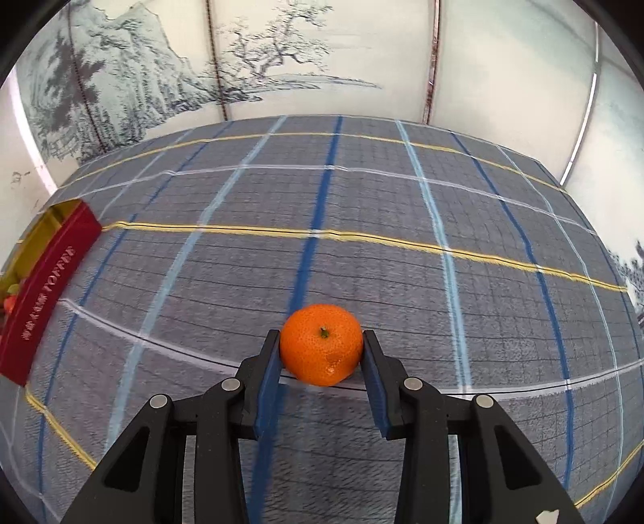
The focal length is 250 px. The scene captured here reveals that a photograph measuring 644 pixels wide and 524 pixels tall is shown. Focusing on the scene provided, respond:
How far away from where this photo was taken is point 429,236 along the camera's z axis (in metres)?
0.185

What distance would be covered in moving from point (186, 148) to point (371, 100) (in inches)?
15.46

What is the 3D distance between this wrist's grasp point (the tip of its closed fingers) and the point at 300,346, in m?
0.034

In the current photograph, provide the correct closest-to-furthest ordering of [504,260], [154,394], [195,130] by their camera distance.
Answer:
1. [154,394]
2. [504,260]
3. [195,130]

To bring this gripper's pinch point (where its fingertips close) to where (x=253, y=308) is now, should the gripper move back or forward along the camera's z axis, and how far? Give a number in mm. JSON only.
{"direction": "forward", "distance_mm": 21}

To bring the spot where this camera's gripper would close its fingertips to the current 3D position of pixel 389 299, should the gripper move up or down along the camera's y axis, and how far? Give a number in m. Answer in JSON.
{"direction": "up", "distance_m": 0.020}

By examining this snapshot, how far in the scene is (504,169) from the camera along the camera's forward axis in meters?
0.281

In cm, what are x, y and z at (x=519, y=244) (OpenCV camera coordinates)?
(19.1, -2.7, 18.0)

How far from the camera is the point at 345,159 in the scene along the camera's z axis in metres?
0.267

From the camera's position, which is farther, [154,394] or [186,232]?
[186,232]

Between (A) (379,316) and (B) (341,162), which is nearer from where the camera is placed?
(A) (379,316)

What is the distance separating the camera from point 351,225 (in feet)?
0.633

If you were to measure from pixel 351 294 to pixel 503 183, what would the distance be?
0.282 m

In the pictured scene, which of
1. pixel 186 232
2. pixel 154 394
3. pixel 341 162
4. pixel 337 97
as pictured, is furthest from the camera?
pixel 337 97

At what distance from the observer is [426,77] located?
14.41 inches

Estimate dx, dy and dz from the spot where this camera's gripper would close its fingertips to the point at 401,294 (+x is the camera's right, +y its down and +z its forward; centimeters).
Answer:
(5.1, -2.3, 2.3)

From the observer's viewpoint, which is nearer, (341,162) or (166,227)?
(166,227)

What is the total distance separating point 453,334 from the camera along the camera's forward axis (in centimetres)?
13.3

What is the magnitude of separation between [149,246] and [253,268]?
0.117 m

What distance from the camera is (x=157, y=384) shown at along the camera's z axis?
0.117 m

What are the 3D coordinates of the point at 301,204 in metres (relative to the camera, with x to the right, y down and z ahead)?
(-0.017, -0.061, 0.213)

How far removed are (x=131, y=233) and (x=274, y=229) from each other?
0.538 feet

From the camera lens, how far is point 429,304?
147 millimetres

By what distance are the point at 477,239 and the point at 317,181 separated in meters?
0.162

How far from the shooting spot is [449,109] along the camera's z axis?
1.340 feet

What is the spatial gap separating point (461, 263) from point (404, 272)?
51 mm

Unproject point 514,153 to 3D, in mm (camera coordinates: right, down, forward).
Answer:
(391, -241, 338)
